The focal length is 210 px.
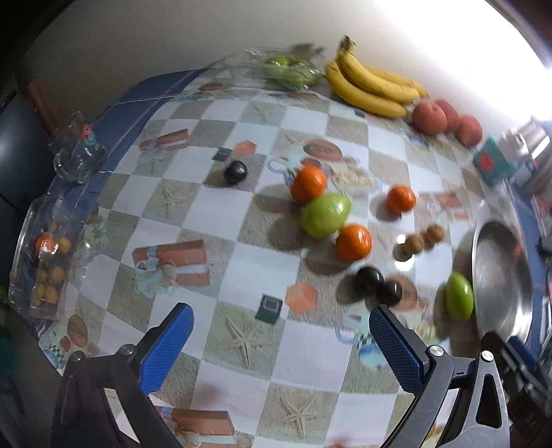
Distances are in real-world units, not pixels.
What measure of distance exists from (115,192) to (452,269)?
50.6 cm

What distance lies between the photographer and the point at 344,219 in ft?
0.707

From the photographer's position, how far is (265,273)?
0.209 metres

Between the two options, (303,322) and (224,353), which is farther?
(303,322)

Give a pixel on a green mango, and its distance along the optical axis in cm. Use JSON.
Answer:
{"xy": [325, 215], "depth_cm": 21.1}

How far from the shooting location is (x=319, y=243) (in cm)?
23.1

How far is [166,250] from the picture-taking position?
0.201 m

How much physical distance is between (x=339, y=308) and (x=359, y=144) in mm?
271

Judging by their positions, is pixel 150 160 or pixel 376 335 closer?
pixel 376 335

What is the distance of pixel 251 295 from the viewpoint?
19.7 centimetres

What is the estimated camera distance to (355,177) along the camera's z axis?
0.925 feet

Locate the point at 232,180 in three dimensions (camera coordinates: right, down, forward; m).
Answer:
(-0.057, -0.075, 0.244)

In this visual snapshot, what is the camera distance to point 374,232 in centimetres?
24.9

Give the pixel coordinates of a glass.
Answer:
(78, 155)

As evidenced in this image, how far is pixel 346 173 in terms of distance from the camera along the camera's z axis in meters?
0.283

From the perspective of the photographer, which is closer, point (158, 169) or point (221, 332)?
point (221, 332)

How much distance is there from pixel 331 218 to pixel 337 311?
9.4cm

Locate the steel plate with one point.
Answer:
[500,276]

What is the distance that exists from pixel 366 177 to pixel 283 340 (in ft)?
0.813

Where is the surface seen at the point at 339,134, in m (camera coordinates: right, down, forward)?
(0.102, -0.186, 0.319)
